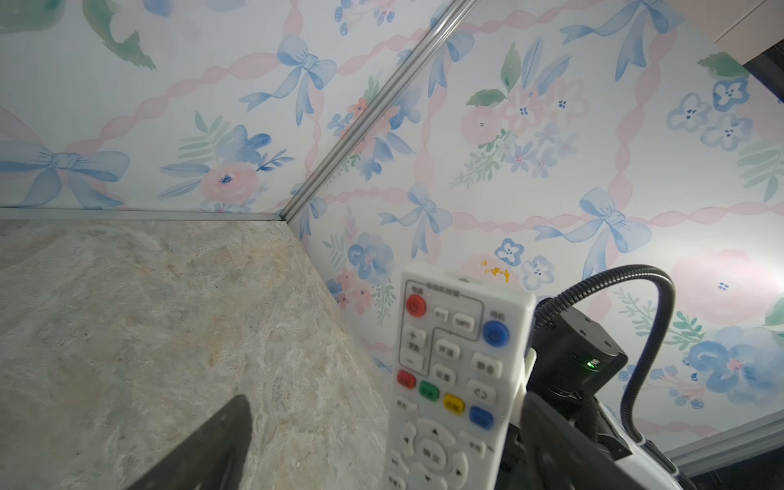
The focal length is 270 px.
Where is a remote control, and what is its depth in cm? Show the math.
Pixel: (464, 329)
Opposite edges: (395, 375), (520, 387)
Size in pixels = sqrt((520 - 395)**2 + (387 - 375)**2) = 126 px
True size ~ 4.9 cm
Distance from the camera = focal length * true size / size in pixels = 270 * 4.9 / 126 = 10.5 cm
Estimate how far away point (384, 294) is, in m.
0.809
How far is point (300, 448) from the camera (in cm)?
48.5
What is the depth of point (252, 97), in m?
0.518
